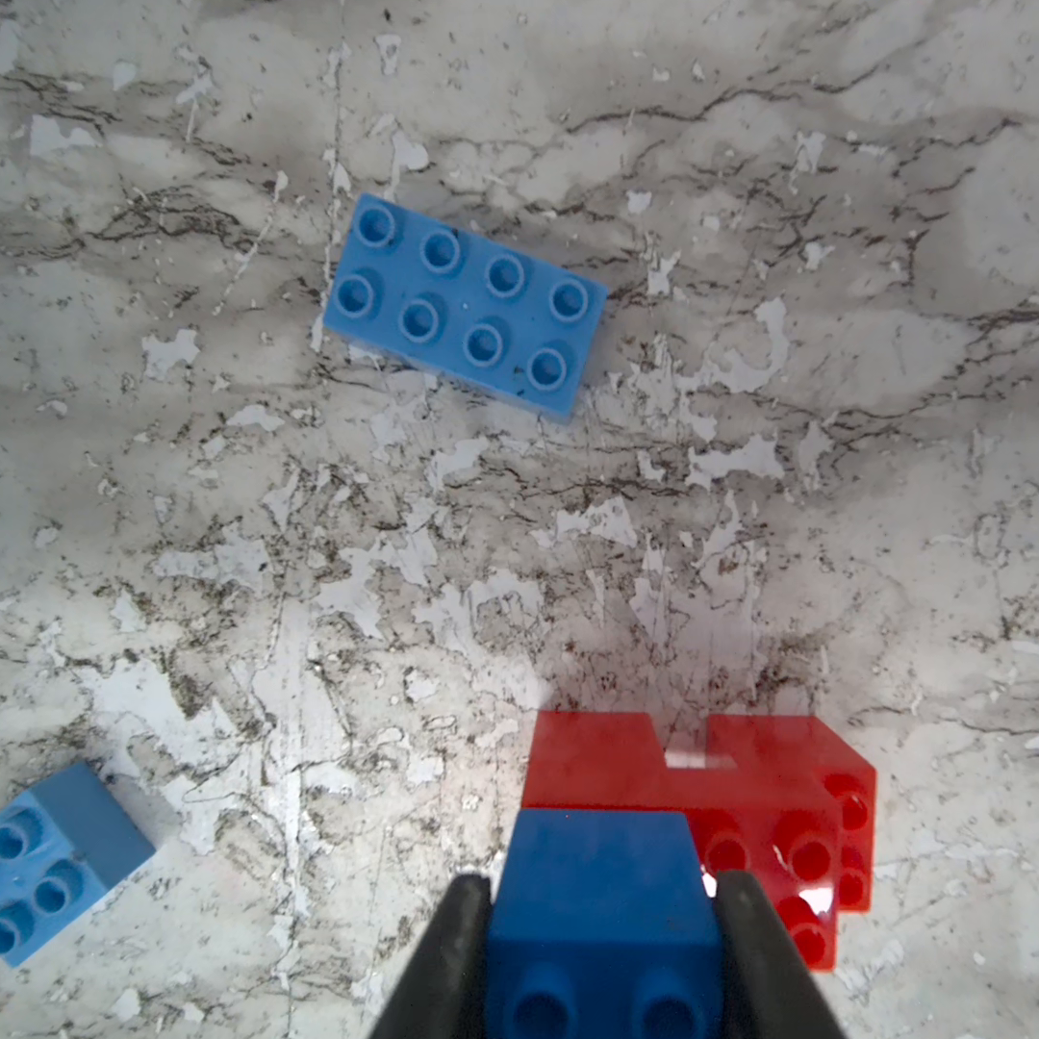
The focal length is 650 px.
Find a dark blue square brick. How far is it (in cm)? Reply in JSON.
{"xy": [604, 948], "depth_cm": 7.4}
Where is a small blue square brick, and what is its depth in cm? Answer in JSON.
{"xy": [39, 863], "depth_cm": 16.3}
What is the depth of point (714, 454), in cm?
18.0
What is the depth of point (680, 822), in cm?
10.7
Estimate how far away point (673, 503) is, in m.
0.180
